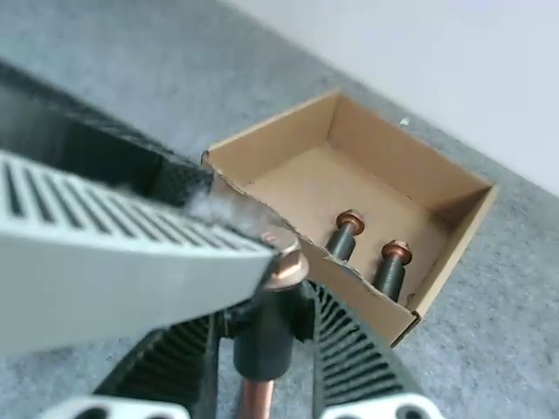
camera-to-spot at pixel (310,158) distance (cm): 34.5
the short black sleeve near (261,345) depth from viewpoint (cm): 11.1
